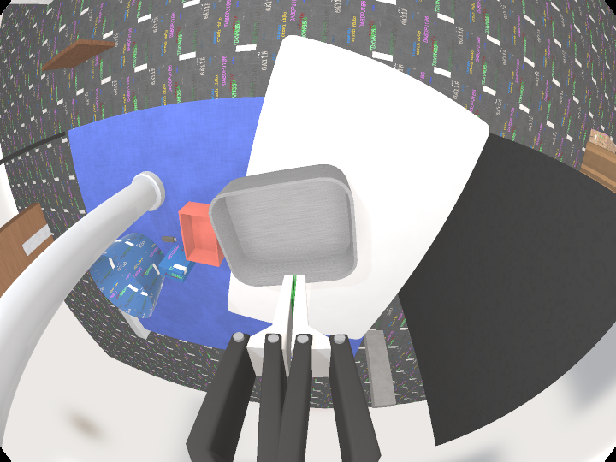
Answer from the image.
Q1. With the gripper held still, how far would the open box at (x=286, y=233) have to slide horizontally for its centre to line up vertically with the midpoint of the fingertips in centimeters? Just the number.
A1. 12.5

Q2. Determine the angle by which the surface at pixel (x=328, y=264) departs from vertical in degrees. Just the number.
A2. 0

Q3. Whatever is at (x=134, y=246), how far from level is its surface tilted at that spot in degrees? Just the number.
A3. 77

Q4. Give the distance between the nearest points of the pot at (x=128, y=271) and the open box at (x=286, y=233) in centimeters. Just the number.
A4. 20.9

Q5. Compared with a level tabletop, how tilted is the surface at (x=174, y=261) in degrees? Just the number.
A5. 90

